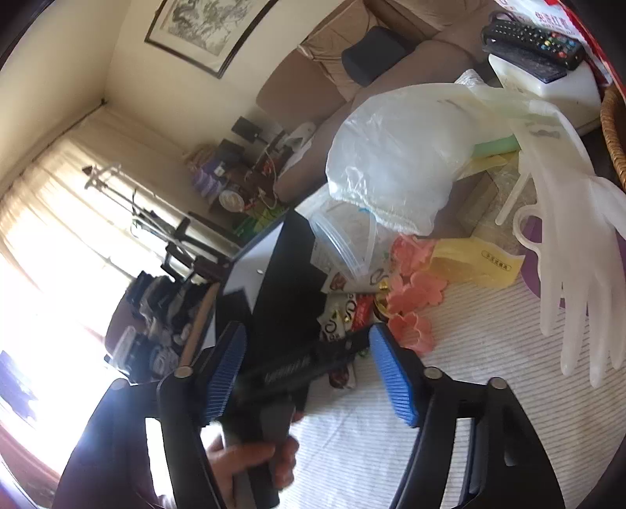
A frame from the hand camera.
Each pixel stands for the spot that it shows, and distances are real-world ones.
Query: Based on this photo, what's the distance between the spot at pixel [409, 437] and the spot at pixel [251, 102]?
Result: 2.02 metres
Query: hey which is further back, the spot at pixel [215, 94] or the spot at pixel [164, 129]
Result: the spot at pixel [164, 129]
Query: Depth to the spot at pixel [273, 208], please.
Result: 1.49 metres
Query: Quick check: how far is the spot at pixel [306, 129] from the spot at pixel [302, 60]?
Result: 0.46 metres
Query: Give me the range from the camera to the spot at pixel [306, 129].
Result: 1.29 metres
